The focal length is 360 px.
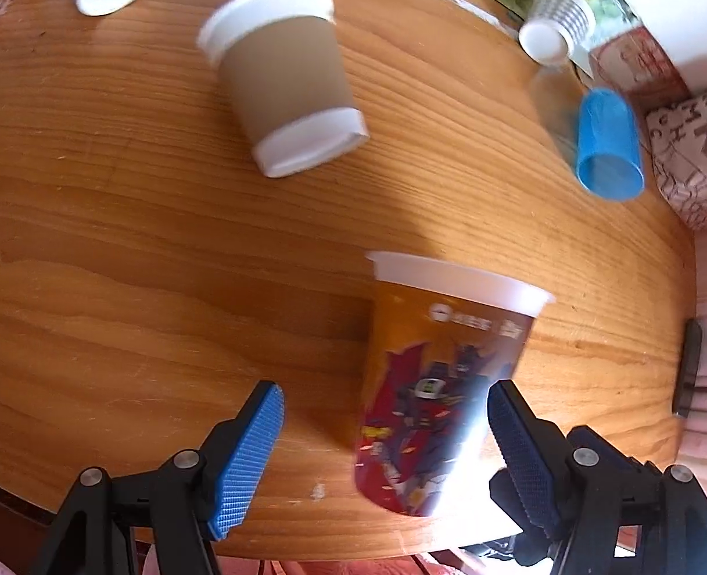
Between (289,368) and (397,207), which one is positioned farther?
(397,207)

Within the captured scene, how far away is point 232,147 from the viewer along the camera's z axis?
177 millimetres

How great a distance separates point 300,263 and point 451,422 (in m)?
0.108

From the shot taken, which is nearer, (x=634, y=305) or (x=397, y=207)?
(x=397, y=207)

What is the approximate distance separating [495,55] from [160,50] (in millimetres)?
270

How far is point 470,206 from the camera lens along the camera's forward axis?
0.225 meters

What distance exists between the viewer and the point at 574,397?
0.251 meters

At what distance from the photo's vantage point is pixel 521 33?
252 mm

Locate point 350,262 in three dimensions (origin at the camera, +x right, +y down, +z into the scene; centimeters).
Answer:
(-0.2, -1.4, 19.5)

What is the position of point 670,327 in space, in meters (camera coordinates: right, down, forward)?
(0.420, 0.051, 0.335)

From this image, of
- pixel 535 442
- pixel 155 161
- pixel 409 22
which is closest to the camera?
pixel 535 442

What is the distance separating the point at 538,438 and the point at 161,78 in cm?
24.7

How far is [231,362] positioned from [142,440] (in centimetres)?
6.7

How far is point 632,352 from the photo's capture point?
0.291 metres

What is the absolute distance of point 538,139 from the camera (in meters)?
0.258

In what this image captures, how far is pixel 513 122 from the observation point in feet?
0.818

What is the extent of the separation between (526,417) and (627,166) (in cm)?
29.7

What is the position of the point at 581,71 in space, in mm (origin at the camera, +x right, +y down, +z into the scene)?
(264, -261, 302)

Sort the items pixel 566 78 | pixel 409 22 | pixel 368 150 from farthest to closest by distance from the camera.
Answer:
pixel 566 78 → pixel 409 22 → pixel 368 150

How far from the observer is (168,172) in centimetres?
16.4

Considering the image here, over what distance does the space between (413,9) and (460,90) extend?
0.292 feet

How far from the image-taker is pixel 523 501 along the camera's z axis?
7.5cm

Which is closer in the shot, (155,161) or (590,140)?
(155,161)
